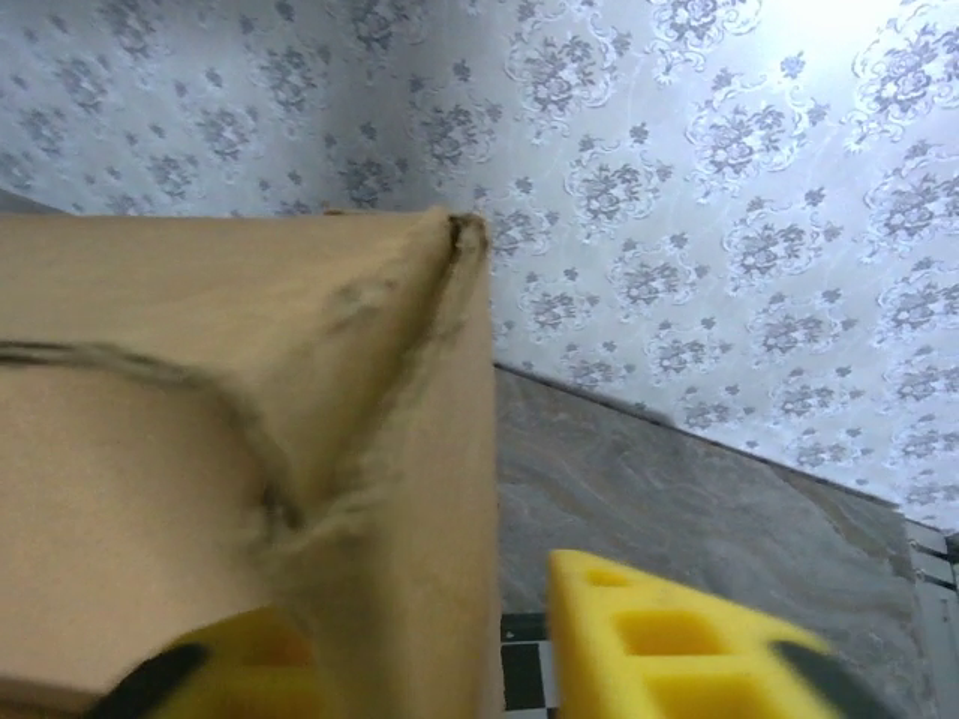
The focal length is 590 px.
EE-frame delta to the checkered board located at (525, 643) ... 3.0 cm right; 27.6 cm down; 21.1 cm forward
